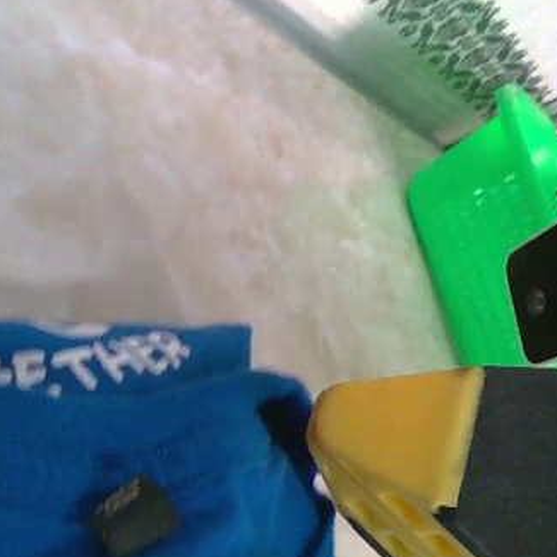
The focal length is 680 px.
<question>To get to the small black tag, must the cloth @ column 33, row 434 move right or left in the picture?
A. left
B. right</question>
<answer>B</answer>
<question>Would you say the small black tag is narrower than 33 millimetres?
A. No
B. Yes</question>
<answer>B</answer>
